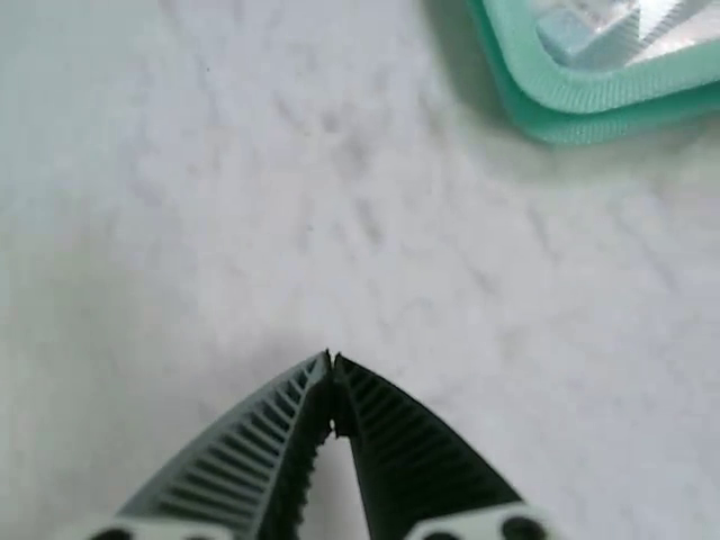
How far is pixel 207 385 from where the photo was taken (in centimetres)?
16.8

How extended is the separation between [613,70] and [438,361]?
0.333ft

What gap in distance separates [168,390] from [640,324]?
15.0cm

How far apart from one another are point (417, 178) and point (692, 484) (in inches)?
4.70

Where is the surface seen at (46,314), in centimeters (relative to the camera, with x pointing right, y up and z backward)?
(-11.2, -1.4, -18.2)

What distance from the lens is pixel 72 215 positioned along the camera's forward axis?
0.611ft

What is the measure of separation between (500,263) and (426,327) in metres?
0.03

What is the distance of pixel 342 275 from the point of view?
0.17 metres

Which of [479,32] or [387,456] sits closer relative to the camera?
[387,456]

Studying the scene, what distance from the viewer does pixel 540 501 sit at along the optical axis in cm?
14.6

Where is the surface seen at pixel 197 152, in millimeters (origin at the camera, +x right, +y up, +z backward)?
(-59, 44, -182)

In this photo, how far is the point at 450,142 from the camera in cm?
16.9

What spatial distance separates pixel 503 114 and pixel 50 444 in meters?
0.19

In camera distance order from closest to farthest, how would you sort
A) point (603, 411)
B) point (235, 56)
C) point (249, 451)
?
point (249, 451)
point (603, 411)
point (235, 56)

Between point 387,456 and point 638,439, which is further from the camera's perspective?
point 638,439

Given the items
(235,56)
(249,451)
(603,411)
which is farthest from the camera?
(235,56)

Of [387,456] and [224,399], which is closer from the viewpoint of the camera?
[387,456]

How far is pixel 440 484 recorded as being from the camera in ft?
0.29

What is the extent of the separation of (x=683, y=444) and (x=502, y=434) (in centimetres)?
4.9

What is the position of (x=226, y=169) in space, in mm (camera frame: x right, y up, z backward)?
(-48, 37, -179)

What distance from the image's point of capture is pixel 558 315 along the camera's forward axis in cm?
15.5

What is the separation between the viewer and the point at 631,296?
0.499 ft

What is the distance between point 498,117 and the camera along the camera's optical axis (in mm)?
167
